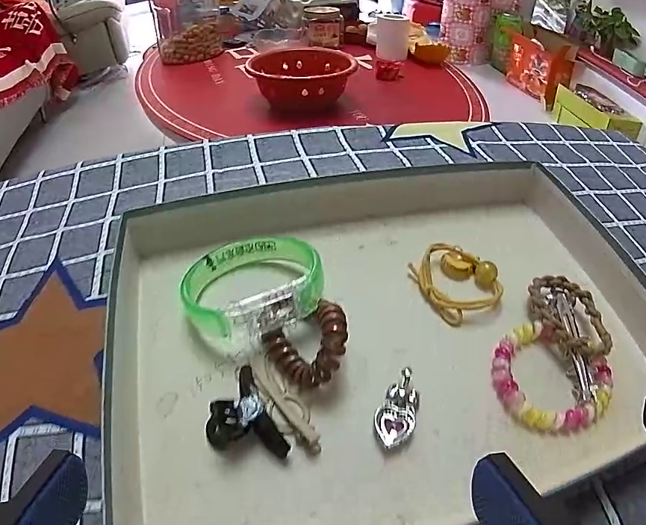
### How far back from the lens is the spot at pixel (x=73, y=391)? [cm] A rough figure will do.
20cm

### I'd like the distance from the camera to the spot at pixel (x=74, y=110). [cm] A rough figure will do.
191cm

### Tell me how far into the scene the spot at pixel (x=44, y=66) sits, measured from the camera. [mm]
1548mm

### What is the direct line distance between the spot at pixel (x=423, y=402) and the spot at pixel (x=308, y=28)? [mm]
992mm

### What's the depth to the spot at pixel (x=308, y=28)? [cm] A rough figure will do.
98cm

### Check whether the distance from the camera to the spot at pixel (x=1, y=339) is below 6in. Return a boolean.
False

